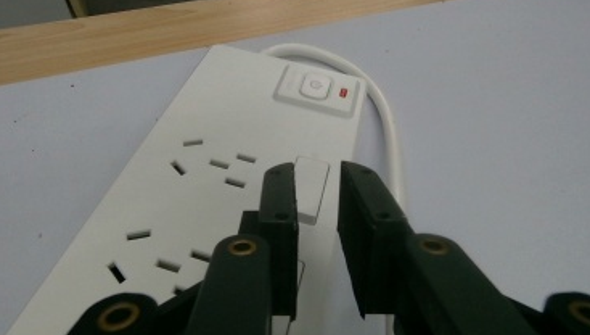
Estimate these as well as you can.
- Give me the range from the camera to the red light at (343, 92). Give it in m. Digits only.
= 0.170
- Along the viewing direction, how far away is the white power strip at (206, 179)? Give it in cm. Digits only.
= 13.3
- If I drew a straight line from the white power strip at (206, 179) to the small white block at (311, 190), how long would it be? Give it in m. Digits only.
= 0.040
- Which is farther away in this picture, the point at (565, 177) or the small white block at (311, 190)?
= point at (565, 177)
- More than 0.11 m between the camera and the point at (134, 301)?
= no
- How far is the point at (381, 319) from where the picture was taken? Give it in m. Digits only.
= 0.133
